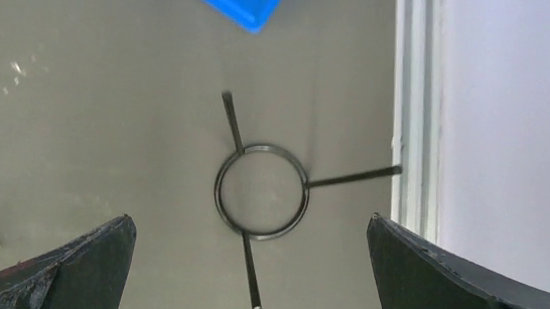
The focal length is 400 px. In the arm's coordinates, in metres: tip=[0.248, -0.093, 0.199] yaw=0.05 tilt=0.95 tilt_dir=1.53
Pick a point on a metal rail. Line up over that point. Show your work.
Metal rail: pixel (412, 79)
Where the gripper would land: (225, 211)
Gap right in the image ≈ 0.175 m
Gap up in the image ≈ 0.124 m
Image right, in the arm's axes = (cos(yaw), sin(yaw)) = (cos(0.05), sin(0.05)) = (0.999, 0.050)
Image up, in the arm's axes = (-sin(yaw), cos(yaw)) = (-0.050, 0.999)
Move = gap right × image right + gap up × image up = 0.175 × (0.999, 0.050) + 0.124 × (-0.050, 0.999) = (0.169, 0.133) m
Goal = tip + move = (0.248, -0.093) + (0.169, 0.133) = (0.417, 0.040) m
Distance to move = √(0.169² + 0.133²) = 0.215 m
Already lined up (within 0.02 m)? 0.215 ≥ 0.02, so no
